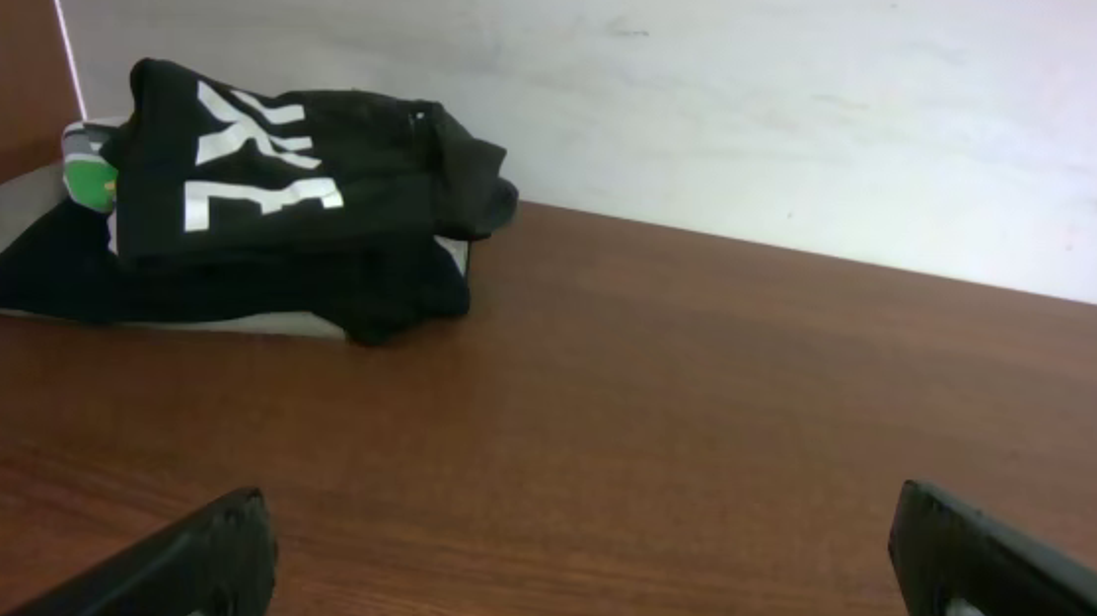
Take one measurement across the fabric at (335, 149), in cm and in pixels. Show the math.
Actual span ≈ 22.4 cm
Edges: (114, 167), (476, 138)
Apparent span = √((476 - 114)² + (167 - 138)²) = 363 px
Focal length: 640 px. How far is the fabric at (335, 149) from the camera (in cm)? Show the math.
Distance from the camera = focal length × actual span / apparent span = 640 × 22.4 / 363 = 39.5 cm
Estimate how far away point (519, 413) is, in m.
0.363
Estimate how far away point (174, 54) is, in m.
0.597
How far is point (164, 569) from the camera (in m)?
0.071
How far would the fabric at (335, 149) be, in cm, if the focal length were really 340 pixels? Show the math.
Distance from the camera = focal length × actual span / apparent span = 340 × 22.4 / 363 = 21.0 cm
